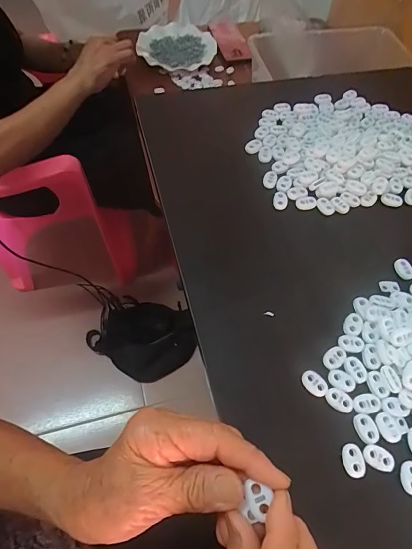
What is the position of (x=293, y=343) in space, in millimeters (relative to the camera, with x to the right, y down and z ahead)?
(118, 93, 507)

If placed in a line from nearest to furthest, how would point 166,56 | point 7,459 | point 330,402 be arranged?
point 7,459, point 330,402, point 166,56

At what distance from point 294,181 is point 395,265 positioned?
137mm

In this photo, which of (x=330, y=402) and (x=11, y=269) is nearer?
(x=330, y=402)

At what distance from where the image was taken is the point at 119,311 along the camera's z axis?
1.101m

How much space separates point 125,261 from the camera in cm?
117.3

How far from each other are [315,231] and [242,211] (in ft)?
0.286

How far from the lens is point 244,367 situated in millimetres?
526

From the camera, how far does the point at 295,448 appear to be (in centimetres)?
53.0

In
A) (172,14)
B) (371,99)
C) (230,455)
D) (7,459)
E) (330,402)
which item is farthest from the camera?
(172,14)

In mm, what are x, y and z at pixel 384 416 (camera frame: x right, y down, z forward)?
(142, 113, 297)

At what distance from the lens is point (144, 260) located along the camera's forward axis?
1.177m

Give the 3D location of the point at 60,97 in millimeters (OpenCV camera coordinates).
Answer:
(-248, -302, 638)

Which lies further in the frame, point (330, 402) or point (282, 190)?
point (282, 190)

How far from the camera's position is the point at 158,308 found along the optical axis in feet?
3.492

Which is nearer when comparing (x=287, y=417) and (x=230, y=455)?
(x=230, y=455)

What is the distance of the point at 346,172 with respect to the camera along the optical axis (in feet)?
1.366

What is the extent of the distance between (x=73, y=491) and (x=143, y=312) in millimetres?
848

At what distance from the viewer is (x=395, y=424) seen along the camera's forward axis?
295mm

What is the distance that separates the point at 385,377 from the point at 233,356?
24.2 centimetres

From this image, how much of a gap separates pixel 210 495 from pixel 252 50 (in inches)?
31.16

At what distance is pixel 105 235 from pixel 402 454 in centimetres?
94.5

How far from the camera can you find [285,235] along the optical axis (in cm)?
43.1
